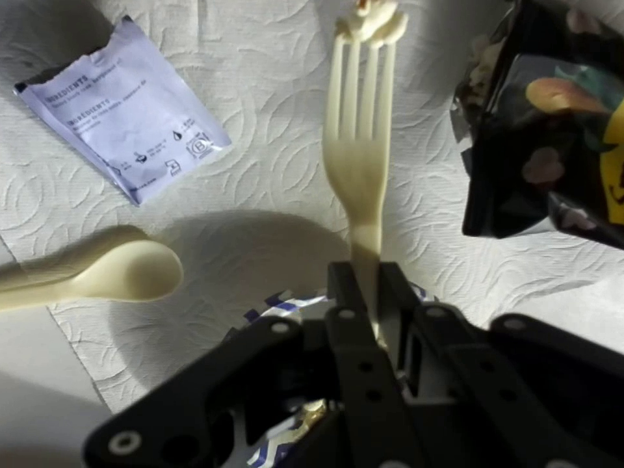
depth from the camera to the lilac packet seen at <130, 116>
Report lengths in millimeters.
~200mm
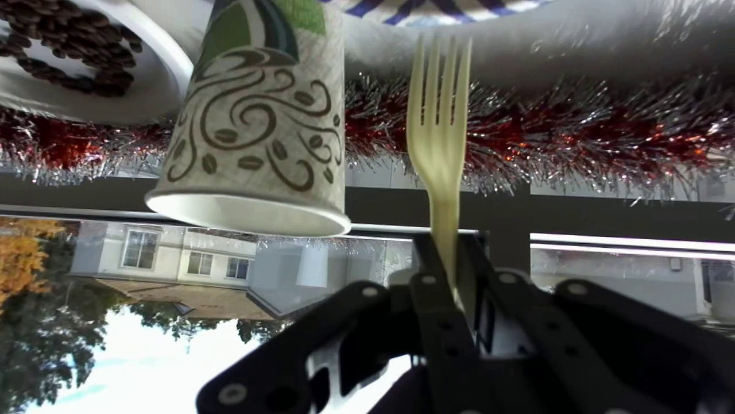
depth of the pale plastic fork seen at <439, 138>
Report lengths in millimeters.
~170mm
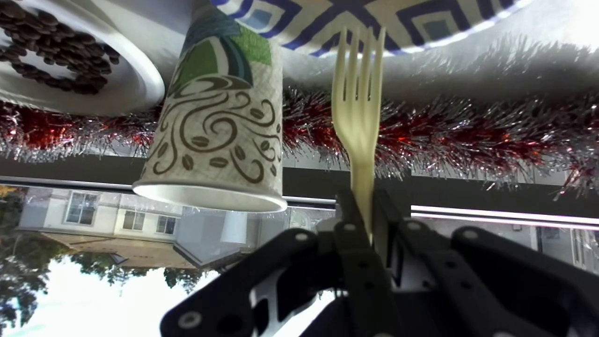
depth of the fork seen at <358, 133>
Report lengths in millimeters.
~167mm
